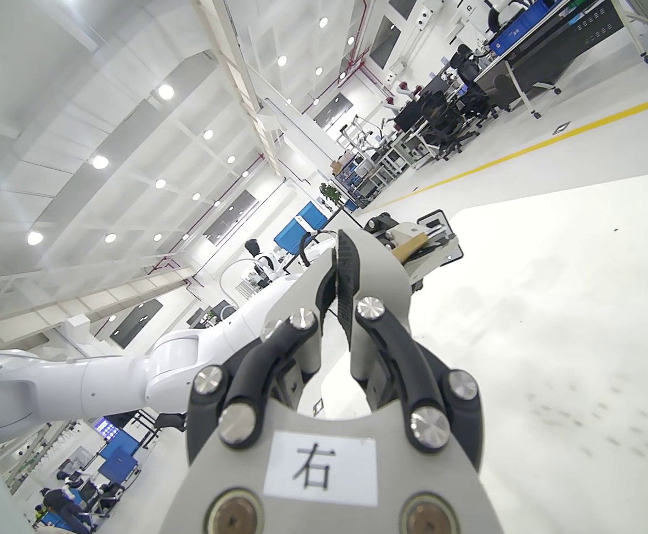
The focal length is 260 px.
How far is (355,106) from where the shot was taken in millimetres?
6898

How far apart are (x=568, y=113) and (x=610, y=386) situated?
9.693 ft

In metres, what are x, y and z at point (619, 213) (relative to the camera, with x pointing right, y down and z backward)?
(0.374, -0.066, -0.298)

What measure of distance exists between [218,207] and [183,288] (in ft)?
7.512

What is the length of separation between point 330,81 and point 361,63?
3.304 ft

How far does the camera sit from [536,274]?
354mm

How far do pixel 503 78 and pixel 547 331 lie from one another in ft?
13.728

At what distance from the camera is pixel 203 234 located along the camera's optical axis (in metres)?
6.917

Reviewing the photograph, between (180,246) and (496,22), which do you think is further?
(180,246)

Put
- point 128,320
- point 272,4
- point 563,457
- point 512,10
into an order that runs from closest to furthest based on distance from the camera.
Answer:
point 563,457 → point 512,10 → point 272,4 → point 128,320

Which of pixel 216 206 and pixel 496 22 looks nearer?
pixel 496 22

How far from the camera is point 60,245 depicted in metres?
4.187

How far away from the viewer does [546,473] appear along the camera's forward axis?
0.687 feet

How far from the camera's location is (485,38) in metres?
2.959

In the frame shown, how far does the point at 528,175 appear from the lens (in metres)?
1.914

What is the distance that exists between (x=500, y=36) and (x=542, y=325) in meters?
3.214

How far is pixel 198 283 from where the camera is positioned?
22.284 ft

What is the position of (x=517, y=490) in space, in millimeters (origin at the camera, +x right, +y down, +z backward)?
(169, 196, -220)

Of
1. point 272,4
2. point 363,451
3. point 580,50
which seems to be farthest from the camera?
point 272,4

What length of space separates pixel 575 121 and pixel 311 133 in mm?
4610

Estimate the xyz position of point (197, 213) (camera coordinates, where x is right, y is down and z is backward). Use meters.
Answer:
(-3.303, -1.409, -6.799)

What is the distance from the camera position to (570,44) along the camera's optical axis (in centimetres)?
183.2

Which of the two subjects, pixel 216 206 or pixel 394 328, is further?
pixel 216 206
